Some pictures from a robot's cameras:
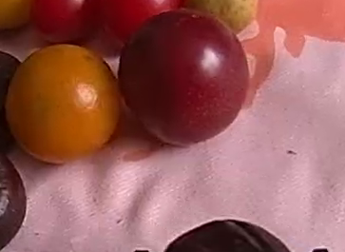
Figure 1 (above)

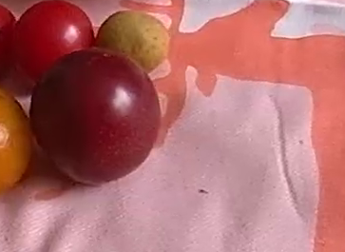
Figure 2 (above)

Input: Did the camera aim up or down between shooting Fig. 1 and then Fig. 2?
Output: up
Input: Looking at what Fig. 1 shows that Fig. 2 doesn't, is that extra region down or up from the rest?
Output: down
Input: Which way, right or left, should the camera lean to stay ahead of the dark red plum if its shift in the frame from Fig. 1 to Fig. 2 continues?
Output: left
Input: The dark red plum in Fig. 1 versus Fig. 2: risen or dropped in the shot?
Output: risen
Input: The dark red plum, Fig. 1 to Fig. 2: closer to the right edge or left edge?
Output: left edge
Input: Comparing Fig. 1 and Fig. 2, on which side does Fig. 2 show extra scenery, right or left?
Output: right
